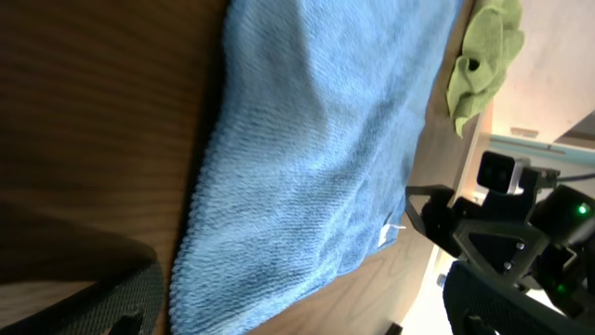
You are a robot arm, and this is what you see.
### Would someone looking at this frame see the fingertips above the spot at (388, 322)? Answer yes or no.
Yes

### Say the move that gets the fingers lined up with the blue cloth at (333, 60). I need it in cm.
1.7 cm right, 5.4 cm up

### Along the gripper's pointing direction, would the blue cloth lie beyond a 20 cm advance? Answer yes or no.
No

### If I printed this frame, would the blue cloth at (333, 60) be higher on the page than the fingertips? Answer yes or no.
Yes

